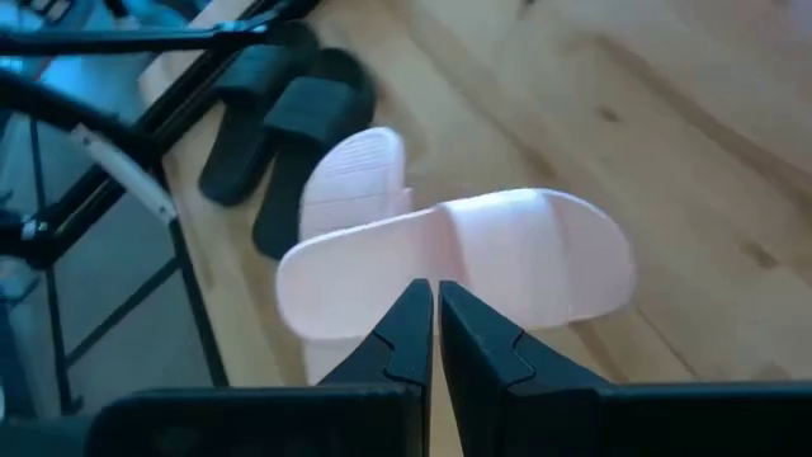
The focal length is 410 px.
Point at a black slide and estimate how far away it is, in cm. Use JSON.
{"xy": [322, 109], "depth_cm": 41.7}
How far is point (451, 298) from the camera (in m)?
0.092
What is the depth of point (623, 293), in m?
0.291
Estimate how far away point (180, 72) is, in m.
0.621
